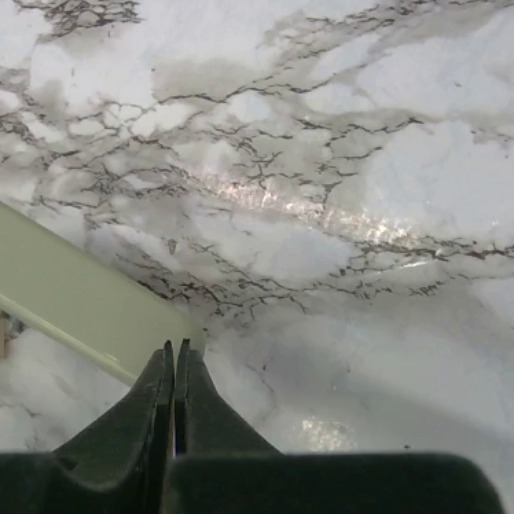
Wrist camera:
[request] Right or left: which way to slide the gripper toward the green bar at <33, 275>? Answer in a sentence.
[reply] With the gripper as reference, the green bar at <33, 275> sits to the left.
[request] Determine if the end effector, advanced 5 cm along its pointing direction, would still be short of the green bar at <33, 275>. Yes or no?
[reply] no
